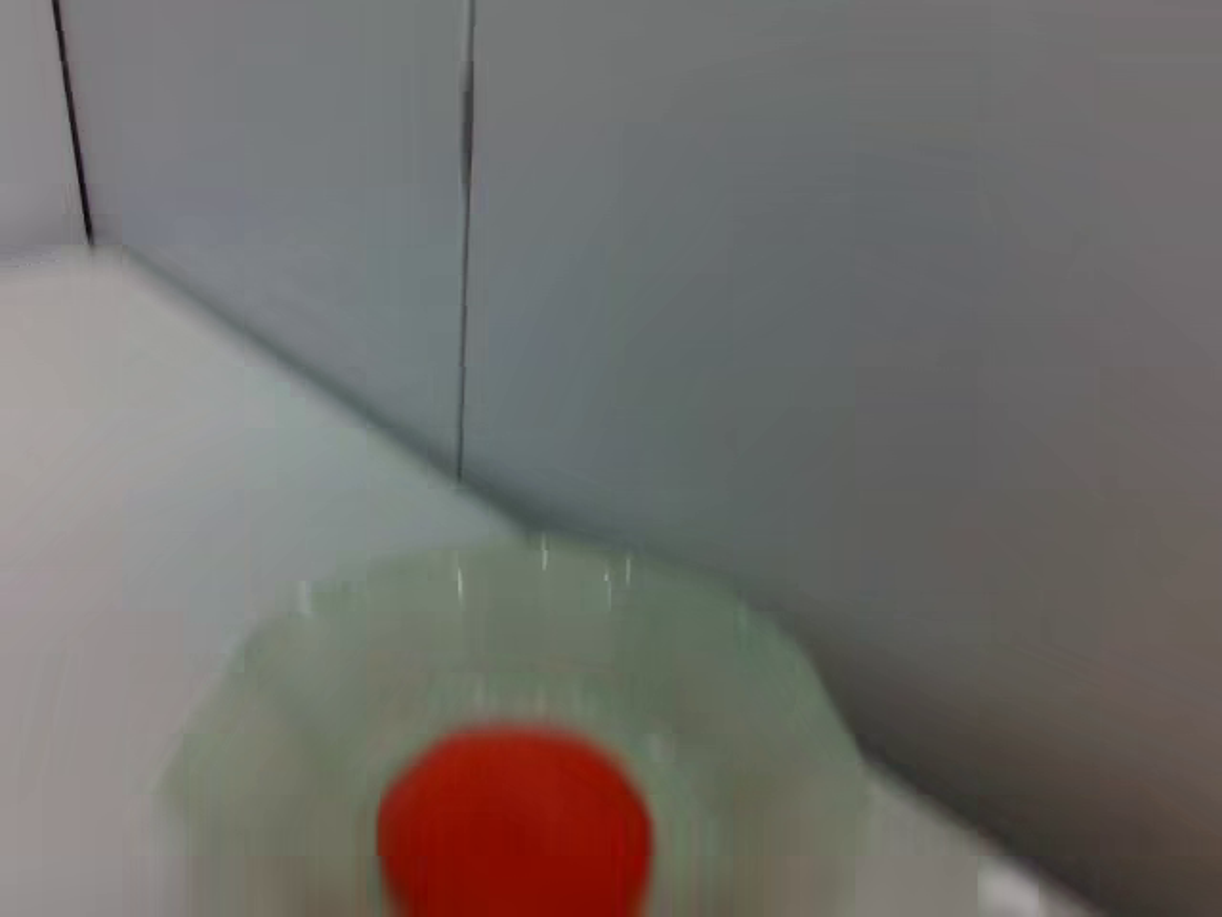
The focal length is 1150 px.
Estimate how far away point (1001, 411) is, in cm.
40.2
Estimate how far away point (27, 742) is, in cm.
42.6
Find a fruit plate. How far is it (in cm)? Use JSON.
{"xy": [764, 669], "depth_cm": 42.8}
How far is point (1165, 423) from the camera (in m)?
0.368
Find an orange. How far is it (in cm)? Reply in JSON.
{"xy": [512, 828], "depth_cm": 34.7}
